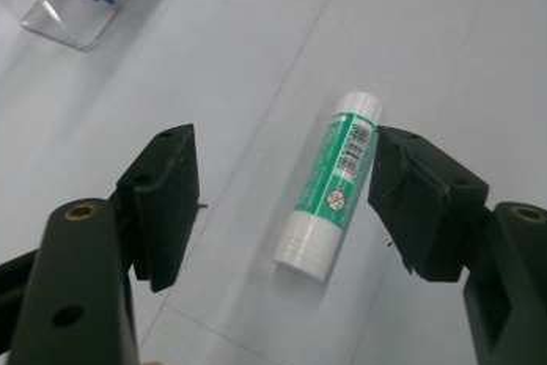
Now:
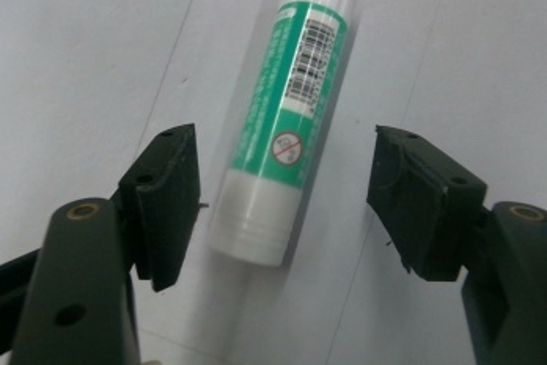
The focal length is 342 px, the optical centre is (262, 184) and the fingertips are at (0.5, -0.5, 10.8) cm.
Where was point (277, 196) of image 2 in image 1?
[326, 230]
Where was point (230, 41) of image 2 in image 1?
[295, 131]
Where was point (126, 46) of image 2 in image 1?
[224, 124]
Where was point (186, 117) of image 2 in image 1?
[260, 176]
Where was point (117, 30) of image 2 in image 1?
[219, 114]
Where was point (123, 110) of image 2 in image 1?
[216, 166]
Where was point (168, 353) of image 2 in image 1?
[225, 350]
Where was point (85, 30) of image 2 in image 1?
[198, 111]
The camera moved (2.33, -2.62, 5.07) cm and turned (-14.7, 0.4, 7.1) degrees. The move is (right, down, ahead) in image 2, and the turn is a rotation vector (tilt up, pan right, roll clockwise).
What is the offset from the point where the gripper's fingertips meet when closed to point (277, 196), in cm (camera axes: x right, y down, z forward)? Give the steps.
In image 1: (326, 230)
Lens distortion: small
Corrected for the turn = (326, 230) rotated by (14.7, -0.4, -7.1) degrees = (323, 134)
Disparity in y = 134 - 196 = -62 px
Pixels from centre = 134 - 184 = -50 px
Depth = (focal length * move down - pixels from centre * move ahead) / disparity = (342 * (-2.62) - (-50) * 5.07) / (-62) = (-896.04 - (-253.5)) / (-62) = -642.54 / (-62) = 10.4 cm
Right of the camera = (x - centre x) * depth / focal length = (277 - 262) * 10.4 / 342 = 0.5 cm
Down from the camera = (y - centre y) * depth / focal length = (196 - 184) * 10.4 / 342 = 0.4 cm
From the fingertips = (right, down, depth) - fingertips = (0.5, 0.4, 10.4) - (0.5, -0.5, 10.8) = (0.0, 0.9, -0.4) cm
If I closed now, would that point be between the fingertips? yes
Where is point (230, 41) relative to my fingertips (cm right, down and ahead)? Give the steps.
In image 1: (295, 131)
Lens distortion: small
Corrected for the turn = (295, 131) rotated by (14.7, -0.4, -7.1) degrees = (282, 32)
Disparity in x = 282 - 230 = 52 px
Pixels from centre = 282 - 262 = 20 px
Depth = (focal length * move right - pixels from centre * move ahead) / disparity = (342 * 2.33 - 20 * 5.07) / 52 = (796.86 - 101.4) / 52 = 695.46 / 52 = 13.4 cm
Right of the camera = (x - centre x) * depth / focal length = (230 - 262) * 13.4 / 342 = -1.3 cm
Down from the camera = (y - centre y) * depth / focal length = (41 - 184) * 13.4 / 342 = -5.6 cm
From the fingertips = (right, down, depth) - fingertips = (-1.3, -5.6, 13.4) - (0.5, -0.5, 10.8) = (-1.8, -5.1, 2.6) cm
If I closed now, would that point be between the fingertips? no
